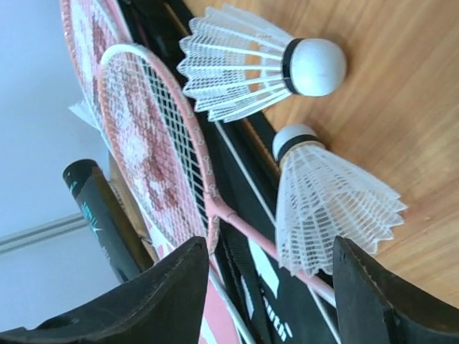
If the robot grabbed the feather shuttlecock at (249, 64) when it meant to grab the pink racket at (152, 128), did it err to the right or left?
right
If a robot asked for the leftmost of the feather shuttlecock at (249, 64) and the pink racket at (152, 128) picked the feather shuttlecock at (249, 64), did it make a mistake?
yes
